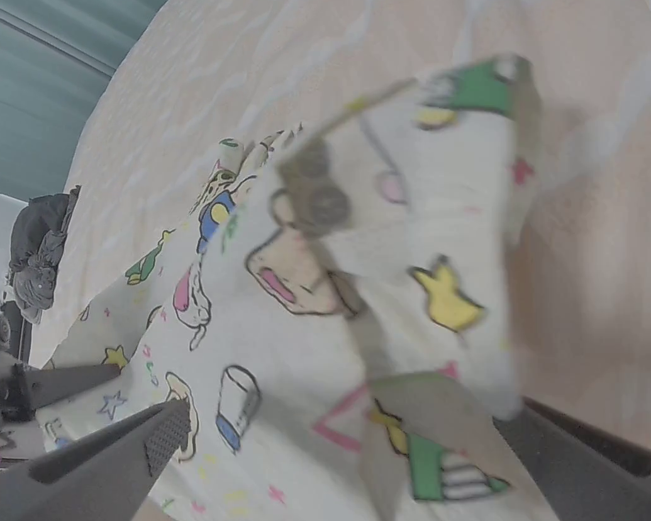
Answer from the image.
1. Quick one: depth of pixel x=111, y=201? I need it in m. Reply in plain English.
The camera is 0.505 meters from pixel x=111, y=201.
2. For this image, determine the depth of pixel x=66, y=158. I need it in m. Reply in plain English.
Somewhere near 1.828 meters.
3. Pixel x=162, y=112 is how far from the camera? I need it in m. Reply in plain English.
Somewhere near 0.436 meters.
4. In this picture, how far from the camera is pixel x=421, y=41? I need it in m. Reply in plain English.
Approximately 0.141 meters.
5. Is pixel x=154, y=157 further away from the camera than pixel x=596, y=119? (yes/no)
Yes
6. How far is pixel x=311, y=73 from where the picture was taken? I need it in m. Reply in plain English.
Estimated at 0.203 meters.
